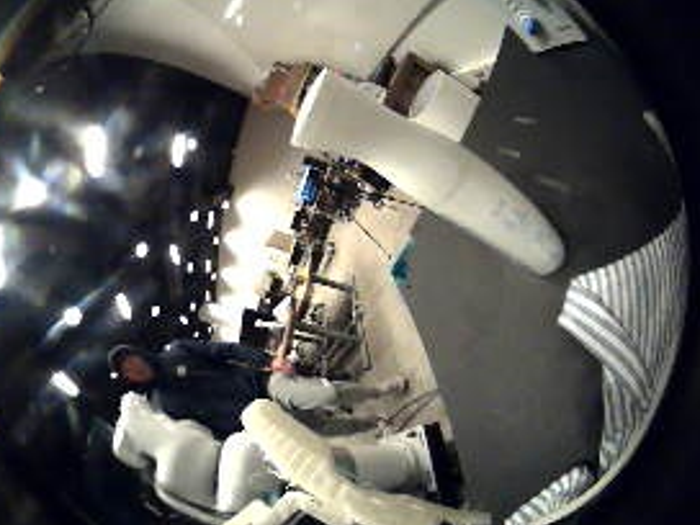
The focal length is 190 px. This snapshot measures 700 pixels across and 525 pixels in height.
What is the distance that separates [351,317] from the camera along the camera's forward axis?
8.388 ft

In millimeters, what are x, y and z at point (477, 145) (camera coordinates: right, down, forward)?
(242, -215, 292)

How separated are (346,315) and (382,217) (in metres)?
1.496

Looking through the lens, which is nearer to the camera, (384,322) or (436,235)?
(436,235)

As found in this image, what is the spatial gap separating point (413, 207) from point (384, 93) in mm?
1391

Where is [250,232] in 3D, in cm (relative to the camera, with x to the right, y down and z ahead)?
(-335.6, -101.5, 609.2)

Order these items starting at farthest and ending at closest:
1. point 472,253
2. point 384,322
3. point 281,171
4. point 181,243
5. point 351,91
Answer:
point 281,171, point 181,243, point 384,322, point 472,253, point 351,91

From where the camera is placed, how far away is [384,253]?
2.359m

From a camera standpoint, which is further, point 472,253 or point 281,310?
point 281,310

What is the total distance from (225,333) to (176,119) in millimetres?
7479

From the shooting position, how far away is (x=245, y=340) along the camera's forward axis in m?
2.075

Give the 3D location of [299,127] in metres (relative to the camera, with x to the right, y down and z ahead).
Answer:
(-0.026, -0.075, 0.092)

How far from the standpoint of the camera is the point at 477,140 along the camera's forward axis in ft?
0.962

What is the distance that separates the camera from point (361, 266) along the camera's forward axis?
288.7 cm

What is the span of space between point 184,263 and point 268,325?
471.6 centimetres

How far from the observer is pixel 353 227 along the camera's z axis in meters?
3.861

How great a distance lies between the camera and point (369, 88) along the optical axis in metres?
0.773

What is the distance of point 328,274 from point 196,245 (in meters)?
4.130

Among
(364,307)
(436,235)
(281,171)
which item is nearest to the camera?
(436,235)

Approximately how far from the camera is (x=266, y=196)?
5.703 meters

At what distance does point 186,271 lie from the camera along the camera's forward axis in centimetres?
460.4

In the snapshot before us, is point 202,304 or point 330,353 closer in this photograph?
point 330,353

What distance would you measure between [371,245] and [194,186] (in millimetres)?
4757
